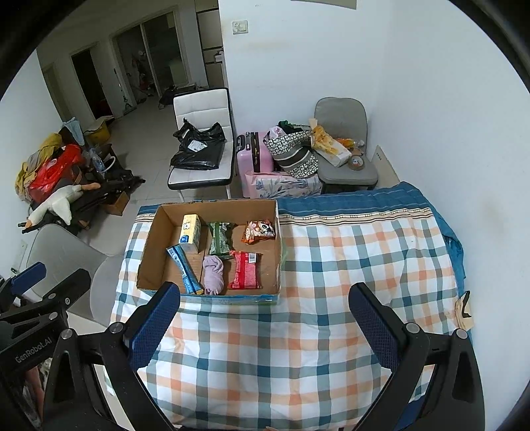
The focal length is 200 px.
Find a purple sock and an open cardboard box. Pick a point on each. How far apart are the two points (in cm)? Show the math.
Purple sock: at (213, 275), depth ≈ 48.1 cm
Open cardboard box: at (149, 245), depth ≈ 47.5 cm
Offset across the image ≈ 18.9 cm
Depth offset = 48.1 - 47.5 = 0.6 cm
Straight-line distance = sqrt(offset across the image^2 + depth offset^2) = sqrt(18.9^2 + 0.6^2) = 18.9 cm
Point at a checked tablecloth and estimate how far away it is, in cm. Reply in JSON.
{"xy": [331, 265], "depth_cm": 52.8}
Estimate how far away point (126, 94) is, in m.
3.04
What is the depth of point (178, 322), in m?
0.44
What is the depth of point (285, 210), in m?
0.64
